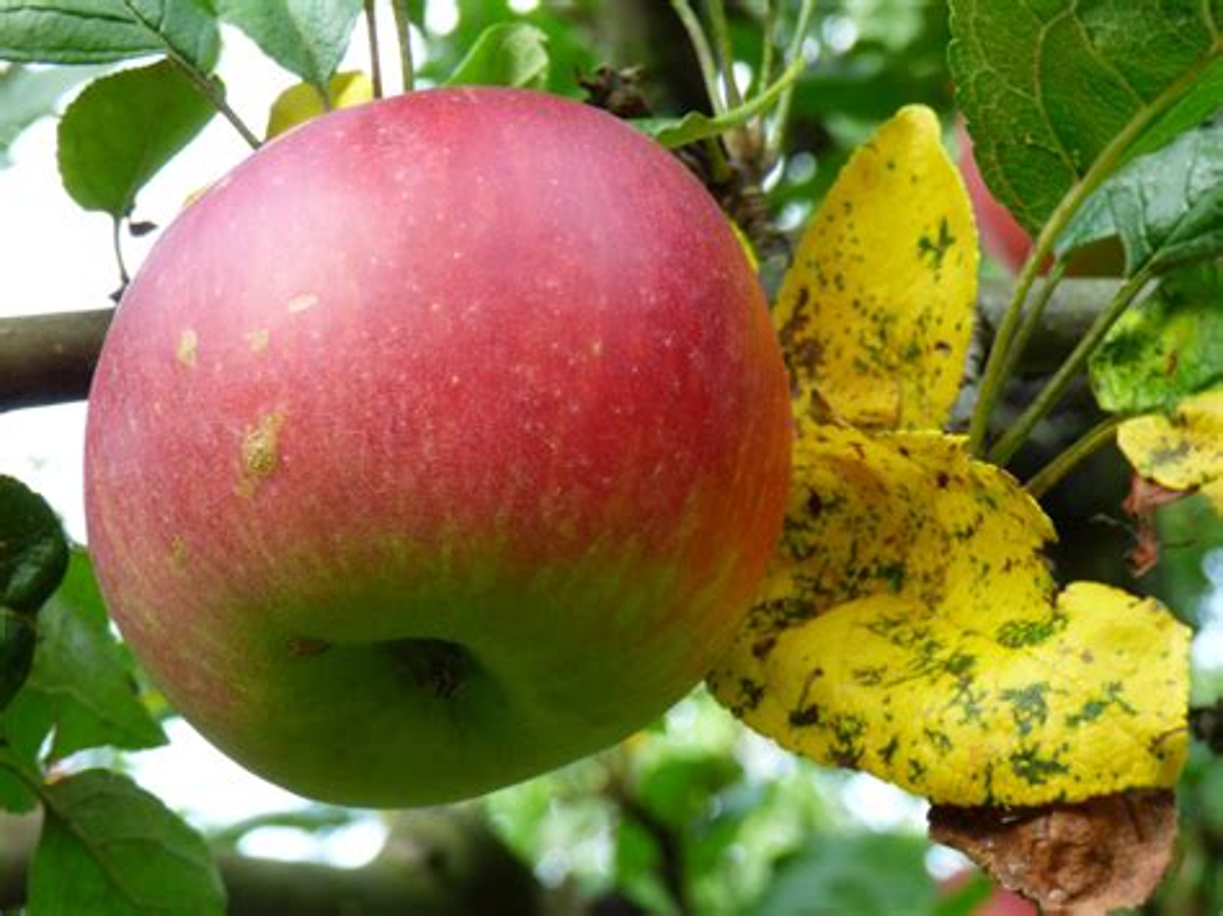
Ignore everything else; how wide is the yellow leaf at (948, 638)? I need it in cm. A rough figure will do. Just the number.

4

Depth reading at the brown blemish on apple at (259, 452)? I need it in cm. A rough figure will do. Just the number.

30

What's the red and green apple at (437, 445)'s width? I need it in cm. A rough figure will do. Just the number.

8

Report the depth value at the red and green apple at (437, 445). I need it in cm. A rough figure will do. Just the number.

30

